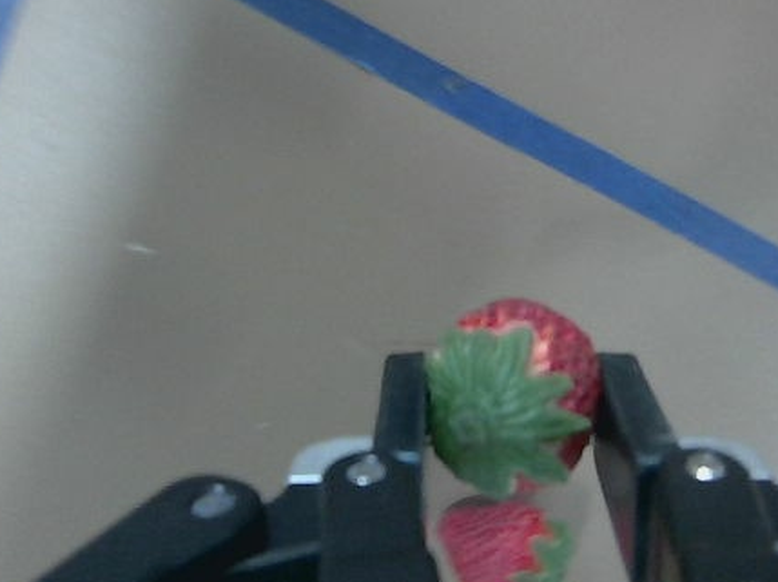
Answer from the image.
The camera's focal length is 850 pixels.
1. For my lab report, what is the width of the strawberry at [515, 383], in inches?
1.1 inches
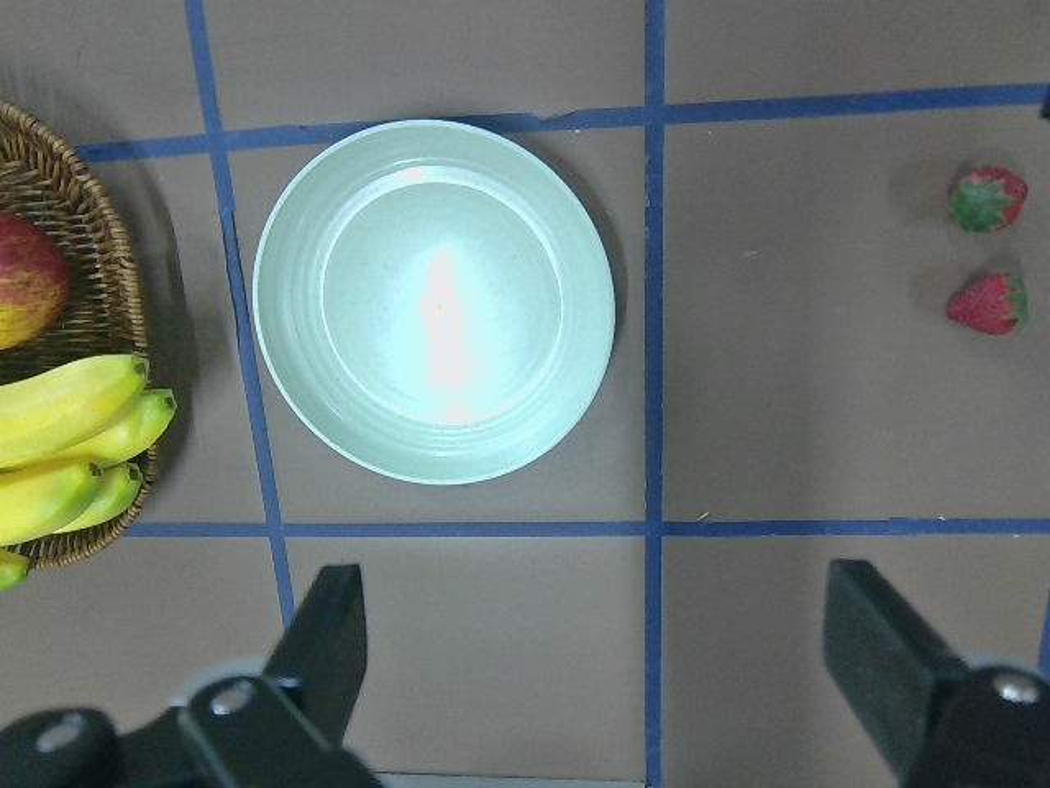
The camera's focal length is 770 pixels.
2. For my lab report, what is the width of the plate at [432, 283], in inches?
7.7 inches
